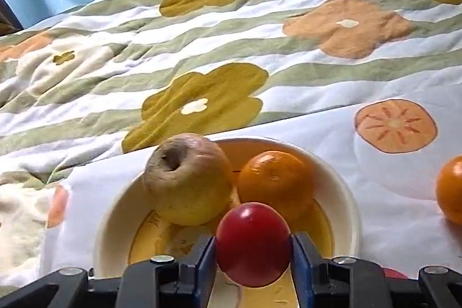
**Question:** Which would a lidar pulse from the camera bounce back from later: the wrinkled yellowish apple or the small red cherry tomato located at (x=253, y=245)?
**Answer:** The wrinkled yellowish apple.

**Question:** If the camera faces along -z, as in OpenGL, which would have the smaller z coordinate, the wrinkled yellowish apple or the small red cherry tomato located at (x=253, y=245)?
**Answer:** The wrinkled yellowish apple.

